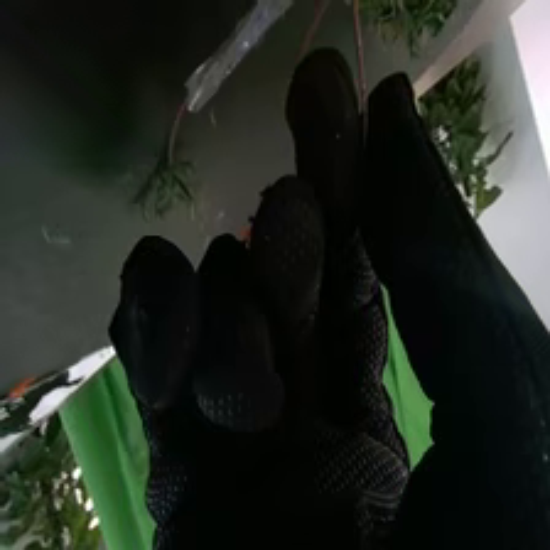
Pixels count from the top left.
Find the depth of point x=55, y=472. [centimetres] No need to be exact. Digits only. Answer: 231
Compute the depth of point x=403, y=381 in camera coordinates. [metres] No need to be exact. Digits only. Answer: 1.52
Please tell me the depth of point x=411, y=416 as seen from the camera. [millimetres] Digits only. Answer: 1528
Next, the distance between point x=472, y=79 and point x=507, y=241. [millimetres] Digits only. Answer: 1005
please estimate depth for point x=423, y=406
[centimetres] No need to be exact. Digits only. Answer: 154
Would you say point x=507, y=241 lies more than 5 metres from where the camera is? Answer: no
